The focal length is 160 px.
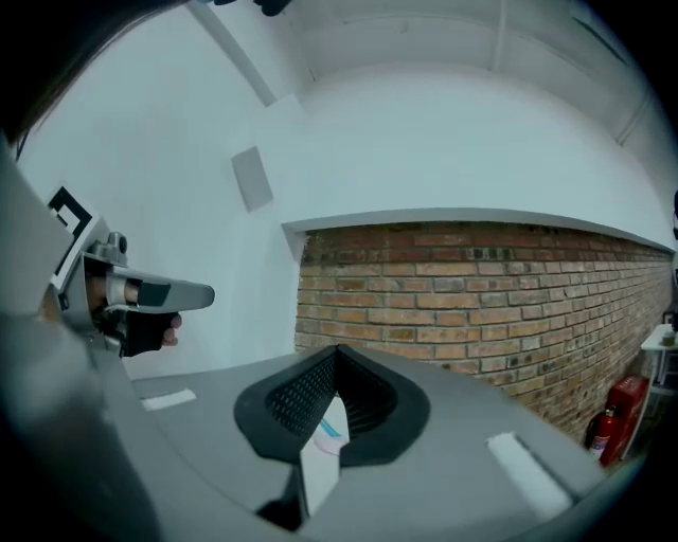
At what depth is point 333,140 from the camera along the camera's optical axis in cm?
61.2

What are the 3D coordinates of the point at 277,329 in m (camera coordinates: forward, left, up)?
(0.554, 0.227, -0.230)

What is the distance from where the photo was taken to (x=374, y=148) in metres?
0.533

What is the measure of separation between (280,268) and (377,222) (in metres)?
0.406

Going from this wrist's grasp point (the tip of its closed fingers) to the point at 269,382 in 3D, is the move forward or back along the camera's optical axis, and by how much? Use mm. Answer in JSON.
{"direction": "back", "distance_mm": 48}

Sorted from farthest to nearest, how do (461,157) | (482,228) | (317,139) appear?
(317,139), (482,228), (461,157)

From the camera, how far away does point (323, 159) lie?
0.595m

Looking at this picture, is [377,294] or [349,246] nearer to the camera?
[377,294]

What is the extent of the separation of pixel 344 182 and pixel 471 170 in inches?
18.01

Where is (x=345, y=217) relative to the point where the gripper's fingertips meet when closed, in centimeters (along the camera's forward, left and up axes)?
(42.9, -3.4, 22.8)

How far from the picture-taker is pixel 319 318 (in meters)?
0.617

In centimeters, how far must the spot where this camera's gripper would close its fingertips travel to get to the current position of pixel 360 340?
49.8

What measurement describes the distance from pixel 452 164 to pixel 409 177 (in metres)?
0.176

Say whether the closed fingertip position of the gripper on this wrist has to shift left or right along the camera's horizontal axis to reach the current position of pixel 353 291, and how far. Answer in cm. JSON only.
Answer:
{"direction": "right", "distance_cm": 6.5}

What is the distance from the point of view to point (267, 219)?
21.79 inches

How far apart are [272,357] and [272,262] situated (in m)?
0.351

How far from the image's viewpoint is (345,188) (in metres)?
0.528

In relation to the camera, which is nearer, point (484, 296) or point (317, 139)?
point (484, 296)

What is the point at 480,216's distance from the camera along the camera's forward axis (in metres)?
0.431

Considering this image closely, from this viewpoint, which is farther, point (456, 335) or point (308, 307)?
point (308, 307)

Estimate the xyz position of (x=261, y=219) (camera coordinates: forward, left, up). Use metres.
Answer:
(0.565, 0.295, 0.186)

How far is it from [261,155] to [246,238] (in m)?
0.321

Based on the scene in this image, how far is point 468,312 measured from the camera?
0.456 meters

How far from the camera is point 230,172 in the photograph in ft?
1.683

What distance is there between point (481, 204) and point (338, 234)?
539mm

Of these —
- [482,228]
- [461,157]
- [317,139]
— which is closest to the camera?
[461,157]

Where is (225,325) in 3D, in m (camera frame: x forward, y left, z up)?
(0.501, 0.417, -0.213)
